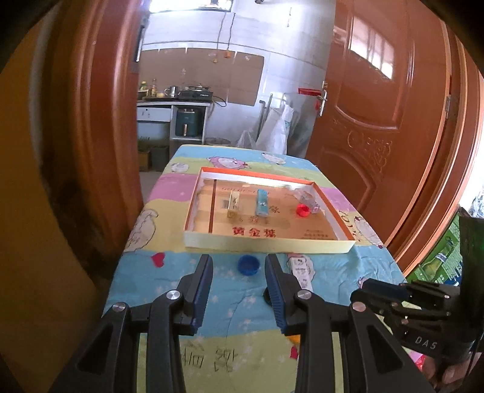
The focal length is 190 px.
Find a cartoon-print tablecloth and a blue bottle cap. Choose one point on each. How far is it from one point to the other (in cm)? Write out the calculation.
Cartoon-print tablecloth: pixel (146, 282), depth: about 20.5 cm
Blue bottle cap: pixel (249, 264), depth: about 25.7 cm
Gap in the image plane: about 13.4 cm
Depth gap = 25.7 - 20.5 = 5.2 cm
Straight-line distance = sqrt(gap in the image plane^2 + depth gap^2) = sqrt(13.4^2 + 5.2^2) = 14.4 cm
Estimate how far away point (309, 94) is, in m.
1.427
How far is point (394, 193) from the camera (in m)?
0.527
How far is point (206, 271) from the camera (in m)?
0.102
